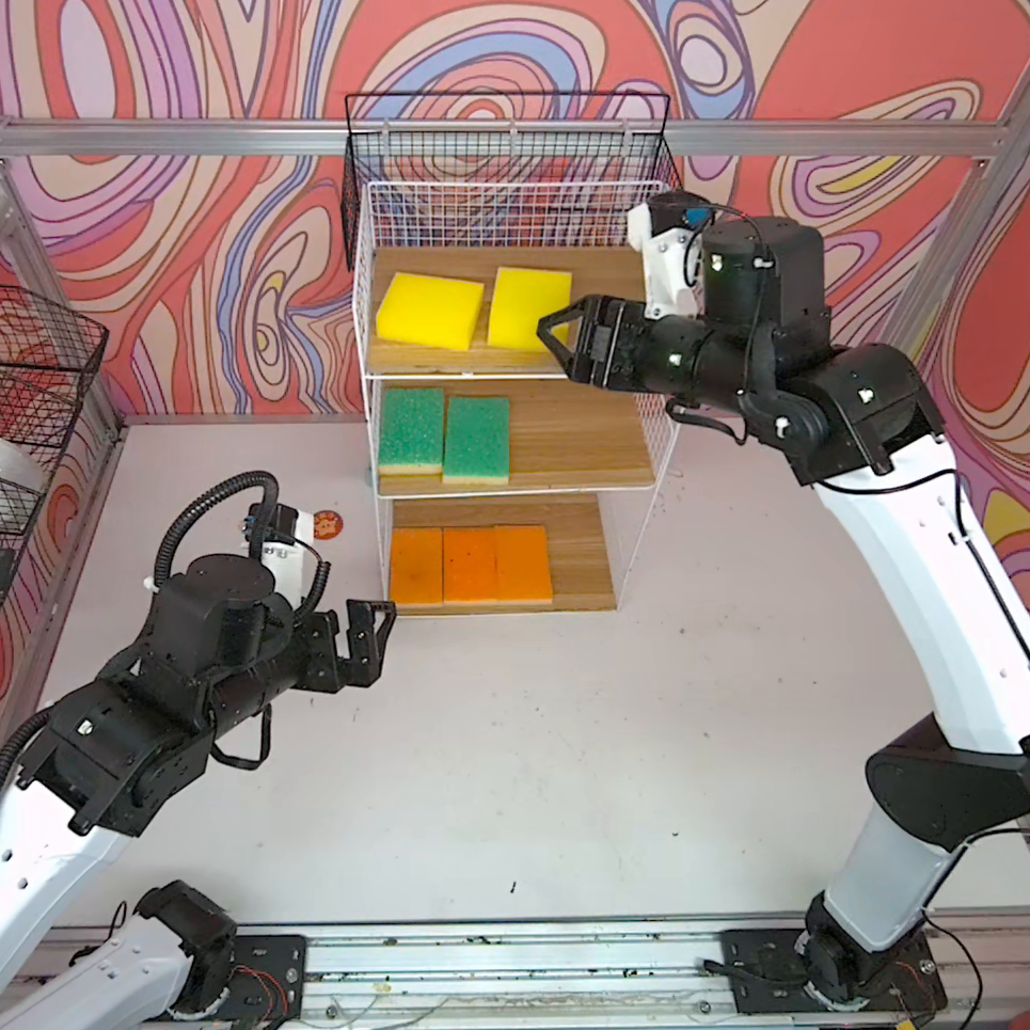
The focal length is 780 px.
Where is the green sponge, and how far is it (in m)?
(413, 429), 0.852 m
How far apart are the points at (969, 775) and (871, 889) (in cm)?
22.0
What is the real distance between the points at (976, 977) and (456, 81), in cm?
102.5
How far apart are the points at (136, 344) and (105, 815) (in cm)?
88.3
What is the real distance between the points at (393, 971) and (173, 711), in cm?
43.7
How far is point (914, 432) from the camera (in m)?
0.454
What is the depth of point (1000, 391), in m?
0.936
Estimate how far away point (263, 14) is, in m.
0.850
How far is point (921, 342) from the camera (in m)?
1.137
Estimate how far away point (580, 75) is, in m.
0.912
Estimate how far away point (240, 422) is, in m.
1.273
